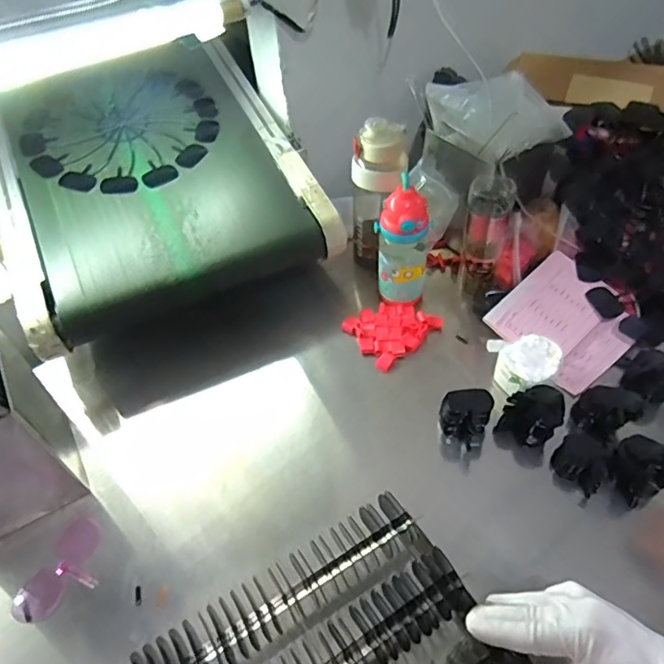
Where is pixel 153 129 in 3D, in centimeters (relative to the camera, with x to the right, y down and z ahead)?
(-31.2, -35.5, 90.4)

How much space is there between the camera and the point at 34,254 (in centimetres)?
76.2

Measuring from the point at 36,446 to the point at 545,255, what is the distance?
78.0 centimetres

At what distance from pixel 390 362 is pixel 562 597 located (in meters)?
0.39

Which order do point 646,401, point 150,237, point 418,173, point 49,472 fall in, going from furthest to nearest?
1. point 418,173
2. point 150,237
3. point 646,401
4. point 49,472

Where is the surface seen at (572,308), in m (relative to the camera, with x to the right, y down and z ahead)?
(0.372, -0.037, 0.798)

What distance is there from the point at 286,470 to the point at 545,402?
0.35 m

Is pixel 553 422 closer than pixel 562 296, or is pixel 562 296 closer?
pixel 553 422

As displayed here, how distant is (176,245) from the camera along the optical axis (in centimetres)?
78.5

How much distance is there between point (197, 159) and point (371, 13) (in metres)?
0.40

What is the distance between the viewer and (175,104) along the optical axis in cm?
93.9

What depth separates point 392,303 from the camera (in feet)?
2.81

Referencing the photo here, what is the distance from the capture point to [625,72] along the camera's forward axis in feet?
3.01

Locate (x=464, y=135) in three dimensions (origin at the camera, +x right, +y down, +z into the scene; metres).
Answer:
(0.209, -0.310, 0.812)

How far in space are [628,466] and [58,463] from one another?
0.68 metres

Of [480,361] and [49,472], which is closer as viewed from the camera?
[49,472]

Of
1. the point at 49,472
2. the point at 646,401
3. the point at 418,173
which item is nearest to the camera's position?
the point at 49,472

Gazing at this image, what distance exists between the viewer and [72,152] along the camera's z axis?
872 mm

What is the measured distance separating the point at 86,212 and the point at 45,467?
40.6 centimetres

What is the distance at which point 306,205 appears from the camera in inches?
32.91

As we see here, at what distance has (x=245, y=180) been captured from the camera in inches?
33.96

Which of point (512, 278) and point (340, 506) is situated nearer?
point (340, 506)

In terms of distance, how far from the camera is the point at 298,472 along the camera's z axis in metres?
0.68
